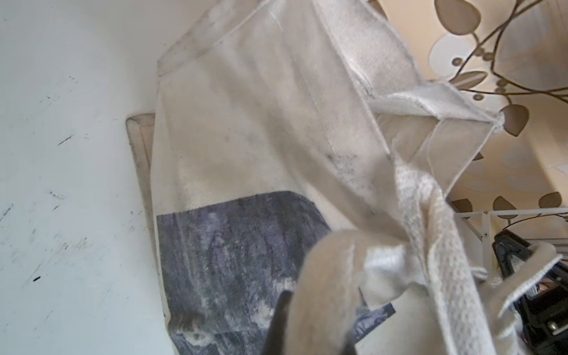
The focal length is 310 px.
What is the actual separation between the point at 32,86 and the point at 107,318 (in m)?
0.198

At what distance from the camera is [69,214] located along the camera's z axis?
284 mm

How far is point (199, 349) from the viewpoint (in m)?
0.268

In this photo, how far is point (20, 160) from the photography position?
0.881ft

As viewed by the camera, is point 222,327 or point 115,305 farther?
point 115,305

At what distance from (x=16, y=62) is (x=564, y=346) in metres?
0.491

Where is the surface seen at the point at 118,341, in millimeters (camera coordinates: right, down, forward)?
(-142, 131, 296)

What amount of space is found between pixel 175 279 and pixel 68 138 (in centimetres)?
15.4

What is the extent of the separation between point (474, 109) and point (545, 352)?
0.683 ft

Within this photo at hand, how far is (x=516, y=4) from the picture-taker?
0.380 m

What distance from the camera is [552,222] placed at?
28.93 inches

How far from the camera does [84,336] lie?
28.3 cm

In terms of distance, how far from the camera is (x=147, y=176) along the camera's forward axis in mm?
326

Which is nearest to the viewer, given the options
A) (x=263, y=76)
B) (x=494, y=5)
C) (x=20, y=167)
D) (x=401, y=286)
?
(x=401, y=286)

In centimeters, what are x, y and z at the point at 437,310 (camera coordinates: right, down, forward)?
(4.4, 3.5, 8.8)

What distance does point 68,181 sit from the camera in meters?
0.286

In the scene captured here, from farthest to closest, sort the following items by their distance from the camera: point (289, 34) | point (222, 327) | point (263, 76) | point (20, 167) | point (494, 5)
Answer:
1. point (494, 5)
2. point (20, 167)
3. point (222, 327)
4. point (263, 76)
5. point (289, 34)

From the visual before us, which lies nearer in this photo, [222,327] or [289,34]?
[289,34]

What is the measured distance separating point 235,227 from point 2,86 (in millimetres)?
232

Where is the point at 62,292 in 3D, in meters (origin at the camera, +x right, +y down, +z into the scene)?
(-0.178, 0.085, 0.277)

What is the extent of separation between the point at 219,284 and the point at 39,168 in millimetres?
183

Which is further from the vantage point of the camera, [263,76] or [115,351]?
[115,351]

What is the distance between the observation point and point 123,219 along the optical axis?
31.0 centimetres
